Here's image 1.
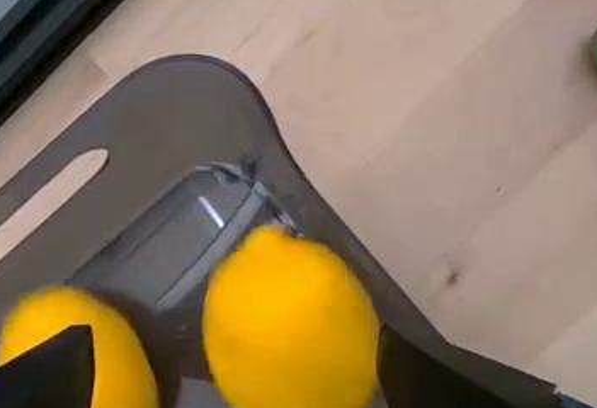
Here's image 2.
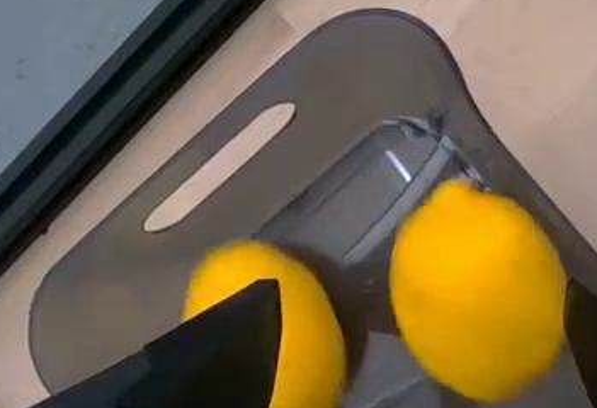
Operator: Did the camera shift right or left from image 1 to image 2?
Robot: Left
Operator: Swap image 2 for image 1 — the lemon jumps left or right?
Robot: Left
